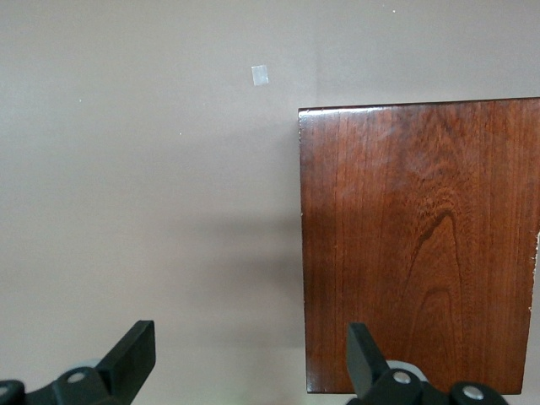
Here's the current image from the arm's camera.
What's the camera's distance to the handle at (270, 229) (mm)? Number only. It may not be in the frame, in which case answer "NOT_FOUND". NOT_FOUND
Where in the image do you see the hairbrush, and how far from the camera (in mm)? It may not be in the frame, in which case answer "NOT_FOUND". NOT_FOUND
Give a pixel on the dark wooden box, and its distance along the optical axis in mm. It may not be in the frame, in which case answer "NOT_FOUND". (422, 244), 356 mm
